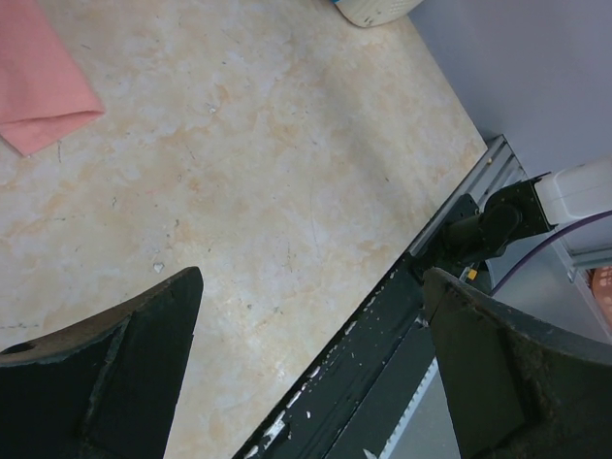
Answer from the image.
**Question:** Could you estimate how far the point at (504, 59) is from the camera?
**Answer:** 64.6 centimeters

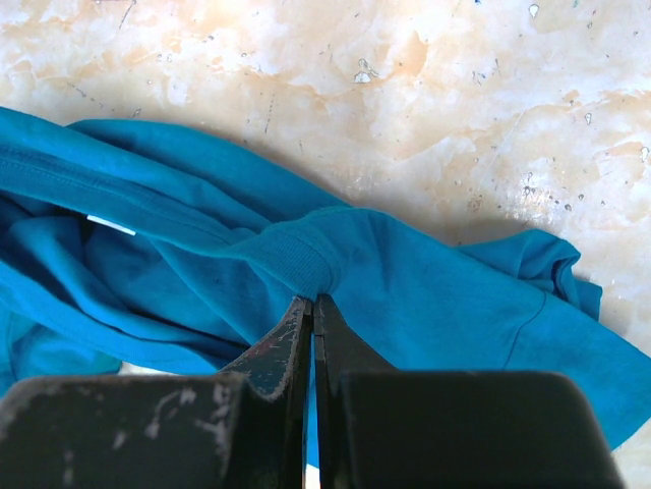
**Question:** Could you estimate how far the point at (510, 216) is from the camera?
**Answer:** 20.3 centimeters

